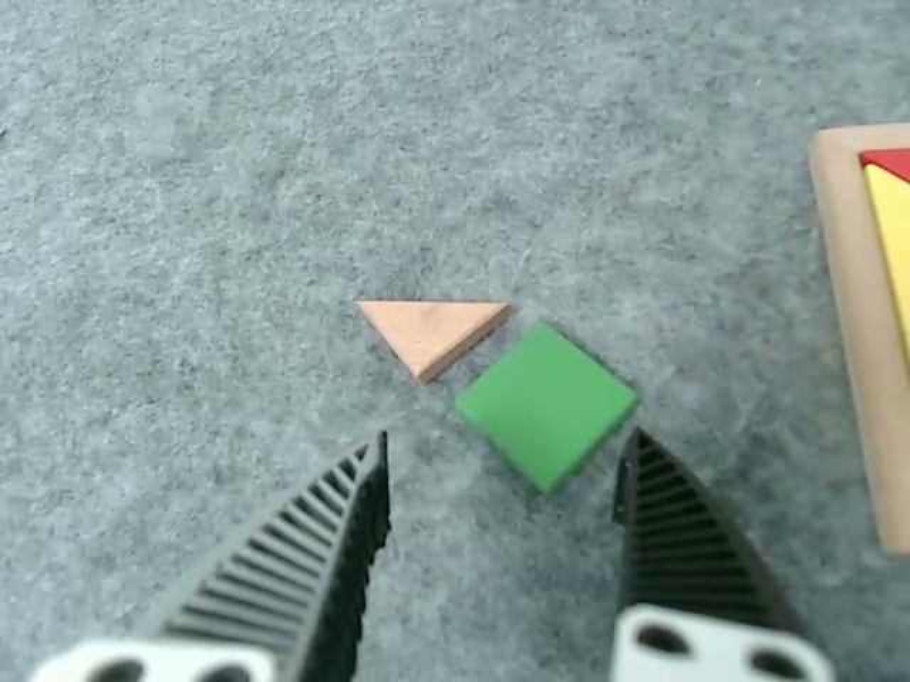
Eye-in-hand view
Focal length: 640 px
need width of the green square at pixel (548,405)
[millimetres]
It's about 34 mm across.
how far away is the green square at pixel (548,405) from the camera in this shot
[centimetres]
The green square at pixel (548,405) sits about 16.5 cm away.
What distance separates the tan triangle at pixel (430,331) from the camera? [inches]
7.3 in or so.
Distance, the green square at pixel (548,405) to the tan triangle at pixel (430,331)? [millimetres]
They're about 43 mm apart.
